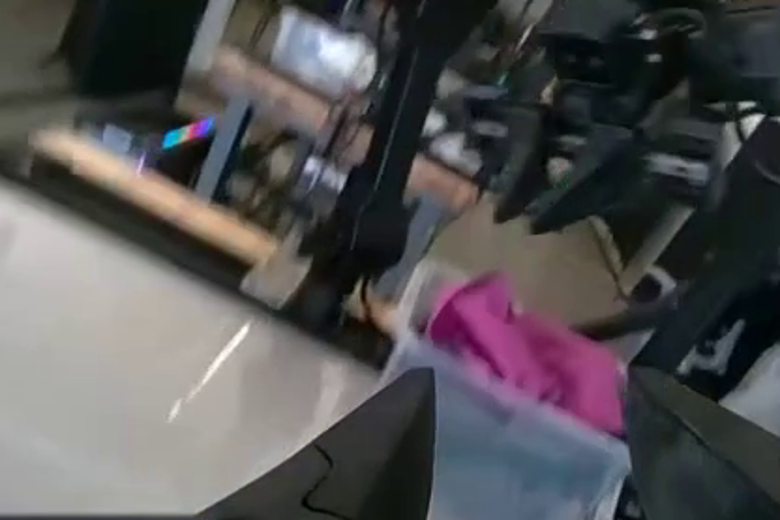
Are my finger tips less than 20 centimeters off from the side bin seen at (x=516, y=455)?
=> No.
